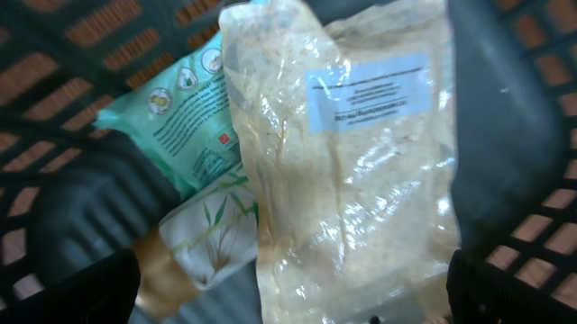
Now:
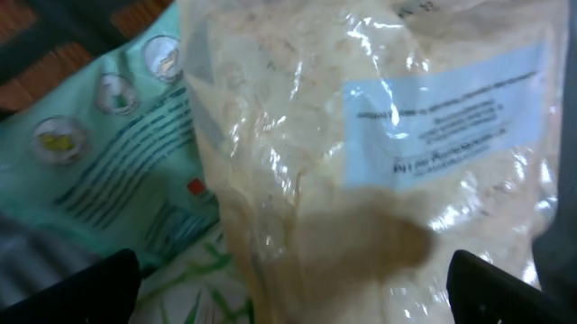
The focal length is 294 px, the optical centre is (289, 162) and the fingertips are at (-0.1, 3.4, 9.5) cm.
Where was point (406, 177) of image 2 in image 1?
[343, 124]
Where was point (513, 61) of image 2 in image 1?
[401, 61]
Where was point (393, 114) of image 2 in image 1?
[330, 89]
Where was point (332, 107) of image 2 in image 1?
[299, 83]
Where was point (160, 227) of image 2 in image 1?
[201, 163]
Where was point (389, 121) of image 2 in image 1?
[329, 91]
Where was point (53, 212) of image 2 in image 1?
[152, 140]
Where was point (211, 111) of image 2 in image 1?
[237, 86]
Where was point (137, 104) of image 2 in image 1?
[196, 85]
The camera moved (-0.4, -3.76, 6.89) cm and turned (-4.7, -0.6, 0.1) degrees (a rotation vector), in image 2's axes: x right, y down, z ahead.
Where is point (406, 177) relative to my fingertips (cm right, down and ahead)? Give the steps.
Same point in image 1: (343, 124)
Lens distortion: small
Corrected for the turn = (343, 124) rotated by (4.7, 0.6, -0.1) degrees = (347, 99)
Parallax in y = 99 - 177 = -78 px
Pixels from centre = 99 - 162 = -63 px
Depth = (focal length * move down - pixels from centre * move ahead) / parallax = (294 * (-3.76) - (-63) * 6.89) / (-78) = (-1105.44 - (-434.07)) / (-78) = -671.37 / (-78) = 8.6 cm
Right of the camera = (x - centre x) * depth / focal length = (406 - 289) * 8.6 / 294 = 3.4 cm
Down from the camera = (y - centre y) * depth / focal length = (177 - 162) * 8.6 / 294 = 0.4 cm
From the fingertips = (right, down, depth) - fingertips = (3.4, 0.4, 8.6) - (-0.1, 3.4, 9.5) = (3.5, -3.0, -0.9) cm
Would the fingertips close on that exact spot? no
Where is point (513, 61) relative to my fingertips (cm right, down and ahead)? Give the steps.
Same point in image 1: (401, 61)
Lens distortion: small
Corrected for the turn = (401, 61) rotated by (4.7, 0.6, -0.1) degrees = (408, 32)
Parallax in x = 408 - 513 = -105 px
Pixels from centre = 408 - 289 = 119 px
Depth = (focal length * move right - pixels from centre * move ahead) / parallax = (294 * (-0.4) - 119 * 6.89) / (-105) = (-117.6 - 819.91) / (-105) = -937.51 / (-105) = 8.9 cm
Right of the camera = (x - centre x) * depth / focal length = (513 - 289) * 8.9 / 294 = 6.8 cm
Down from the camera = (y - centre y) * depth / focal length = (61 - 162) * 8.9 / 294 = -3.1 cm
From the fingertips = (right, down, depth) - fingertips = (6.8, -3.1, 8.9) - (-0.1, 3.4, 9.5) = (6.9, -6.5, -0.6) cm
Would the fingertips close on that exact spot? no
